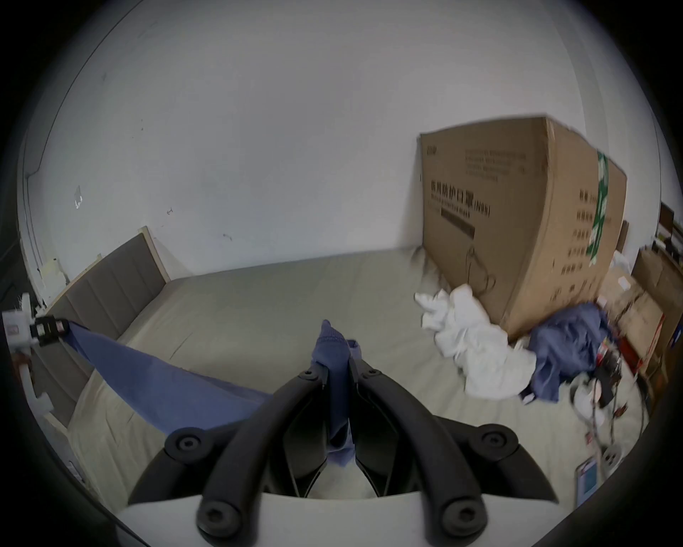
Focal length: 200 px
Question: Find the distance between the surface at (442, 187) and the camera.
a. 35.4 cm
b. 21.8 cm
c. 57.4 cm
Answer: c.

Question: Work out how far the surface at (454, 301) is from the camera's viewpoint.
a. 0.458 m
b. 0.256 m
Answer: a.

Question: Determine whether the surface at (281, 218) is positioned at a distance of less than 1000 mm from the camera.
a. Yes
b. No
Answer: a.

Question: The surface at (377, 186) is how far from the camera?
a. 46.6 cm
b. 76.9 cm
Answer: b.

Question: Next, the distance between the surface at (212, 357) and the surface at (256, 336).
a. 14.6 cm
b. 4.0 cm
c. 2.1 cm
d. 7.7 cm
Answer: a.

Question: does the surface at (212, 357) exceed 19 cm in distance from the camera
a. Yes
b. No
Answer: a.

